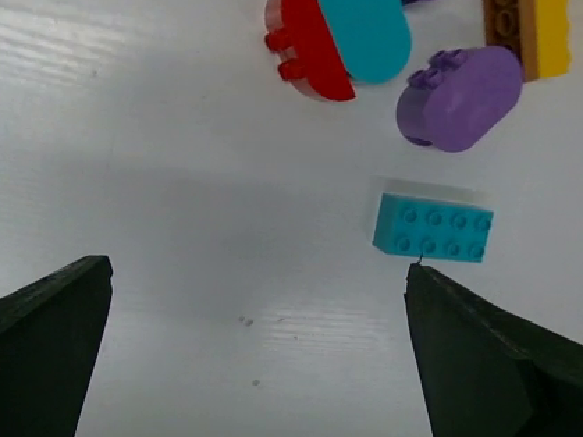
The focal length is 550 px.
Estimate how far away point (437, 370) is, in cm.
11.8
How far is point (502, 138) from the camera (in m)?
0.327
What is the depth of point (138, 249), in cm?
28.6
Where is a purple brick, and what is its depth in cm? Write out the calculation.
Location: (454, 99)
Edges: (410, 140), (507, 50)
Apparent span = sqrt((507 - 410)^2 + (140 - 50)^2) = 132 px
Physical span ≈ 6.6 cm
Depth = focal length * physical span / apparent span = 550 * 6.6 / 132 = 27.5 cm
